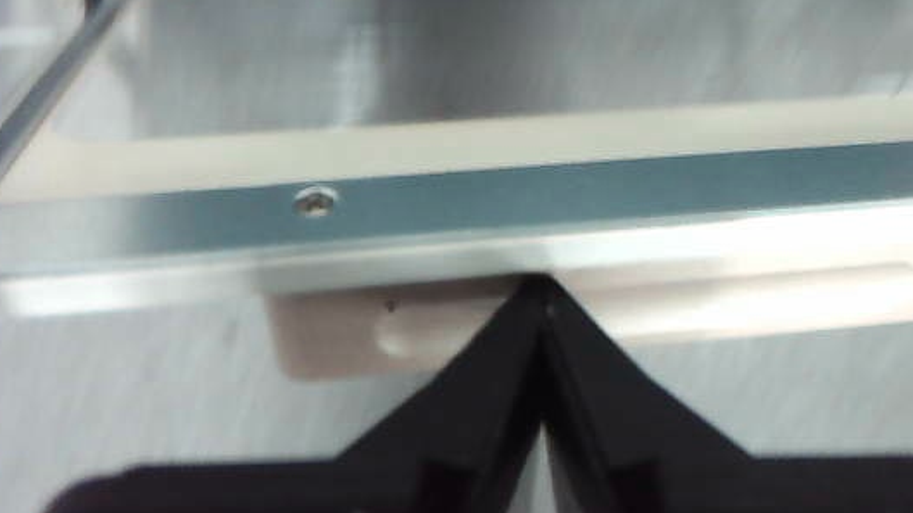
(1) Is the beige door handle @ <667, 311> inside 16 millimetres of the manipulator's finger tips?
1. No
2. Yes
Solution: 1
